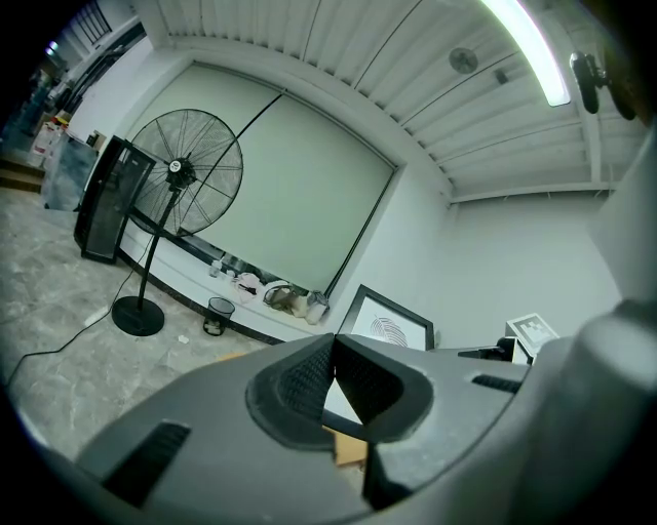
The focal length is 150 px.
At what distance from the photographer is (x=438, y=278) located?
1.728 m

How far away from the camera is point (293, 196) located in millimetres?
1497

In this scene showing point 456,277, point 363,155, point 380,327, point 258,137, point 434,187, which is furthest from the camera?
point 434,187

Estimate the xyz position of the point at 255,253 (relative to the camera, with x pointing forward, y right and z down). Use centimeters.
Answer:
(144.8, -75.5, -5.2)

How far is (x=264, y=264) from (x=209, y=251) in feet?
1.847

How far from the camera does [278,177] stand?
4.677 ft

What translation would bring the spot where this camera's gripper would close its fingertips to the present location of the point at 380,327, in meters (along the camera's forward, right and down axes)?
(0.101, 0.064, 0.047)

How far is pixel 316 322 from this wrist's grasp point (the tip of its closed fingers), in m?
1.507

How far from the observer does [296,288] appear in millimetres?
1629

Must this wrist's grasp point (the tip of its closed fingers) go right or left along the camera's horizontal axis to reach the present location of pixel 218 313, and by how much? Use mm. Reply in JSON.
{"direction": "left", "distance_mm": 927}

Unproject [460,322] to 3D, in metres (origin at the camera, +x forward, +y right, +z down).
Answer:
(1.258, 1.320, 0.653)

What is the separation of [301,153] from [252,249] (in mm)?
1139

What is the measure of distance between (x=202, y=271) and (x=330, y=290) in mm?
1322

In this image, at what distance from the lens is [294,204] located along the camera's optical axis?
1.513 m

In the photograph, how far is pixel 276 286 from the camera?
142.3cm

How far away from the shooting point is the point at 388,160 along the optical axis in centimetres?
178.0

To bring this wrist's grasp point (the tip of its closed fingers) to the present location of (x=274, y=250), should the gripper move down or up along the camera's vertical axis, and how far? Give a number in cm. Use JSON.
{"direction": "up", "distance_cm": 13.8}

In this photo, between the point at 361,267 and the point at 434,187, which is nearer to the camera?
the point at 361,267

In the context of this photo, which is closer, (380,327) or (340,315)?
(380,327)

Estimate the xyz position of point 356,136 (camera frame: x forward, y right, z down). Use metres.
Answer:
(1.613, 0.311, -1.508)

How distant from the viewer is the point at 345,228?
173.6cm

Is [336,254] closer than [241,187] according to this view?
No

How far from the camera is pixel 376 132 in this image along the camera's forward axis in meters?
1.481

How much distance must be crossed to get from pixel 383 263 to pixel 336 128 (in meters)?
1.695

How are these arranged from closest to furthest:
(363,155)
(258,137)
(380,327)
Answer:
(380,327), (258,137), (363,155)

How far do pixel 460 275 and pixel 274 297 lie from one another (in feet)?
6.648

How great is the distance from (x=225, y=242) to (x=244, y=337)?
36.59 inches
